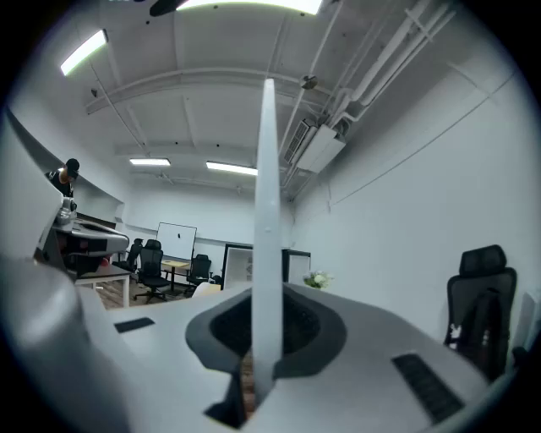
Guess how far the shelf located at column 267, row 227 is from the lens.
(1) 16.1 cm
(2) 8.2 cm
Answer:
2
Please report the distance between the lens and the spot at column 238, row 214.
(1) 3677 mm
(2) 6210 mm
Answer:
1
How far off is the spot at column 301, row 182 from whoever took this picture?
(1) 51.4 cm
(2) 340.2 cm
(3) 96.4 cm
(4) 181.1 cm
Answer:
2
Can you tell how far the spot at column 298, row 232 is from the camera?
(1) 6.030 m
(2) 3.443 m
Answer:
2
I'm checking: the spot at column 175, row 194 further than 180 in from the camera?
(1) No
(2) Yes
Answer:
1
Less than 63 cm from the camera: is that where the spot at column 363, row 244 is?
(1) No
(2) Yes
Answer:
1
